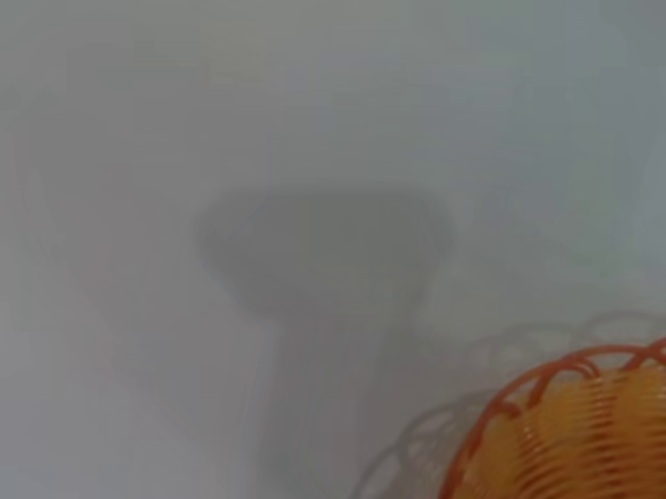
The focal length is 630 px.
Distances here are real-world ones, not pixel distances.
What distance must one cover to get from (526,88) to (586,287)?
0.108 meters

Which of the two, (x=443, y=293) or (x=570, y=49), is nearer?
(x=443, y=293)

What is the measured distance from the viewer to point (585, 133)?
1.001 feet

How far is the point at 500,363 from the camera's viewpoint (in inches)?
9.86

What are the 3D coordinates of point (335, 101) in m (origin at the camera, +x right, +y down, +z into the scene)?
(0.005, -0.073, 0.308)

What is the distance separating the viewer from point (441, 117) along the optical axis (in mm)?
306

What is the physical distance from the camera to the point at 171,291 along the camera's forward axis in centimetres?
25.8

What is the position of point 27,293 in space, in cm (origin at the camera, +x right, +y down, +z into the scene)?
(-11.9, 1.6, 25.5)

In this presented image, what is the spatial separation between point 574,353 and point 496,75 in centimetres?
14.6

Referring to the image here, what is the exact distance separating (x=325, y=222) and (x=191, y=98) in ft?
0.304

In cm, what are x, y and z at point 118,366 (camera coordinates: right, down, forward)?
(-7.9, 4.4, 24.4)

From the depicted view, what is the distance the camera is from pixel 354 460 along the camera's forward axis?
0.761ft

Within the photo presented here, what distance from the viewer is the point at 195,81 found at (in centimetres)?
30.9

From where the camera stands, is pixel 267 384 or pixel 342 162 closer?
pixel 267 384

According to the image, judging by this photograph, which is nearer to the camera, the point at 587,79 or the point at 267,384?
the point at 267,384

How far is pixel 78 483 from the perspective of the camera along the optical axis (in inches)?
8.85

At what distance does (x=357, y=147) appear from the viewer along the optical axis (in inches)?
11.66

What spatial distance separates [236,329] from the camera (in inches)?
9.92

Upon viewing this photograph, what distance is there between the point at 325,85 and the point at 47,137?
5.16 inches

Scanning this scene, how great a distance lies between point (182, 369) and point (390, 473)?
8.7 centimetres

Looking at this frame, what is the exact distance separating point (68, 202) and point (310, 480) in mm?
155
